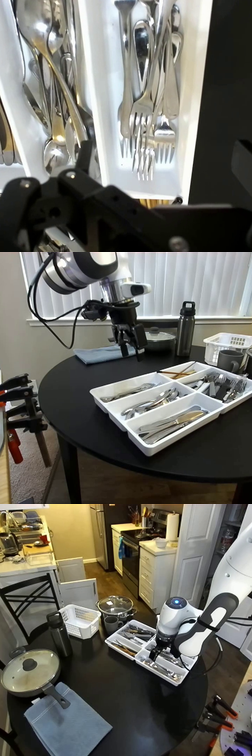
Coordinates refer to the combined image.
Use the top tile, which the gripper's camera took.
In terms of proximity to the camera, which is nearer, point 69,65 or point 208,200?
point 69,65

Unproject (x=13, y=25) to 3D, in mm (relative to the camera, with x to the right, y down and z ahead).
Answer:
(-110, -98, 248)

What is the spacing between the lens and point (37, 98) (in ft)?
0.93

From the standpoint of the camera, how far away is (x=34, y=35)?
0.25 metres

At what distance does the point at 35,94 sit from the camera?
28.2 centimetres

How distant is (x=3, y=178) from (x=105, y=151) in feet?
0.48

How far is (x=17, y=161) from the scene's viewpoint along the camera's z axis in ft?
1.11

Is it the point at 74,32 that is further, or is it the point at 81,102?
the point at 81,102

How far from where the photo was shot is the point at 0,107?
294mm

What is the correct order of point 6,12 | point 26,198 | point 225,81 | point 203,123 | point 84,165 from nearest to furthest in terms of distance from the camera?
point 26,198 < point 84,165 < point 6,12 < point 225,81 < point 203,123

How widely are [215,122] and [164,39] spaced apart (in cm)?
11.4

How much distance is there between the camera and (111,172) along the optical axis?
0.30m

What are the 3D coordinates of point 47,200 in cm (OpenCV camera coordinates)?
(-3.4, 3.2, 10.9)

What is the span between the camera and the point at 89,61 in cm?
22.3

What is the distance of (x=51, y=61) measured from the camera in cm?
25.9

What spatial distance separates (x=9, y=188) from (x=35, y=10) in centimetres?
19.1

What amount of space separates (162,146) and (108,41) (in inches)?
5.23
